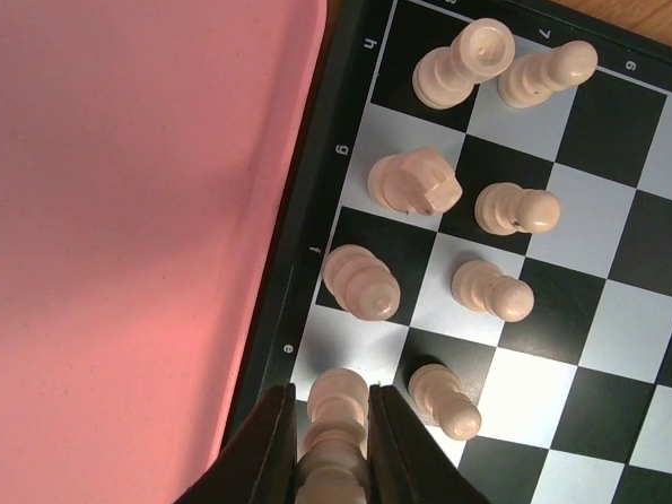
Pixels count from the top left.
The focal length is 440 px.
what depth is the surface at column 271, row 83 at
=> about 13.9 centimetres
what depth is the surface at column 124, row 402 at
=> about 14.6 centimetres
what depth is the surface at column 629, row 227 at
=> about 14.9 centimetres
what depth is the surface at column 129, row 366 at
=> about 14.4 centimetres
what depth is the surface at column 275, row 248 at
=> about 13.5 centimetres
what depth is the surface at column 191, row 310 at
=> about 14.5 centimetres
